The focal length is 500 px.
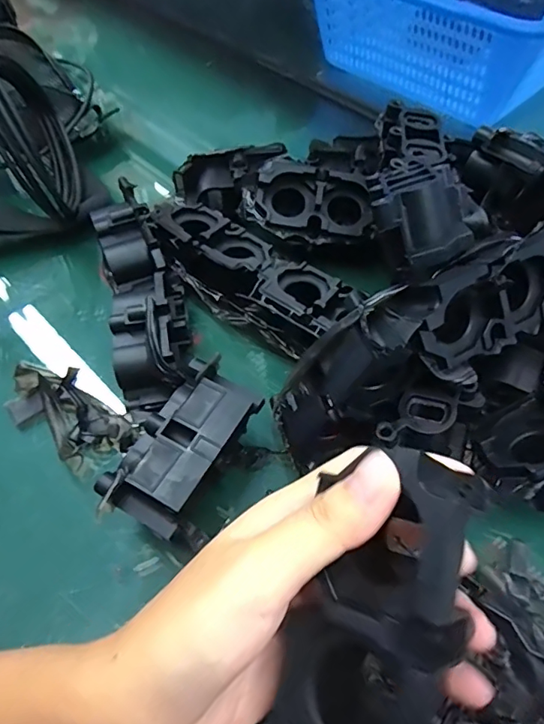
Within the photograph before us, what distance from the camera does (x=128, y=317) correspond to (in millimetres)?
336

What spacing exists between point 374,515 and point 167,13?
0.849 meters

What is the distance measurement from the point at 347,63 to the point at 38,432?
54.1 centimetres

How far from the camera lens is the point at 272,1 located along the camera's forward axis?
638 millimetres

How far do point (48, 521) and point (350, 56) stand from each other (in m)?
0.586

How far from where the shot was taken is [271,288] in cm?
35.3

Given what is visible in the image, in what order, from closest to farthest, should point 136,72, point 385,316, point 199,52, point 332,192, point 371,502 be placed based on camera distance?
point 371,502 < point 385,316 < point 332,192 < point 199,52 < point 136,72

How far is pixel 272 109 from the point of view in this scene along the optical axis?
0.776 m

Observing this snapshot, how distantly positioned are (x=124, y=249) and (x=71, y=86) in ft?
0.911

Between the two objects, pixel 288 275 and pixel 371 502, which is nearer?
pixel 371 502

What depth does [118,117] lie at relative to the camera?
4.076 ft

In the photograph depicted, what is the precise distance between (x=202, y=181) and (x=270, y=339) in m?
0.169

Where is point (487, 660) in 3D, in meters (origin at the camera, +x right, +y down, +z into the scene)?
(0.108, 0.150, 0.251)

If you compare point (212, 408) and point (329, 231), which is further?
point (329, 231)

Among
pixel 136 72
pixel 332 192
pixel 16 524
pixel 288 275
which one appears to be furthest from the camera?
pixel 136 72

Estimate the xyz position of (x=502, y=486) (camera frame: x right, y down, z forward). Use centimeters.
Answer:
(12.5, 6.7, 27.2)

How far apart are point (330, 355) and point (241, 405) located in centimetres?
5.9

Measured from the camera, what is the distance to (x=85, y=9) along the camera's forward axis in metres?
0.860

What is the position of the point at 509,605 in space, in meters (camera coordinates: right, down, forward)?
(0.124, 0.127, 0.261)

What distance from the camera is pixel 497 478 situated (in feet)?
0.903

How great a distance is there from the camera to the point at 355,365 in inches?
10.52

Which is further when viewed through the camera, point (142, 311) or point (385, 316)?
point (142, 311)

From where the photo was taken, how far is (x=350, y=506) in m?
0.145
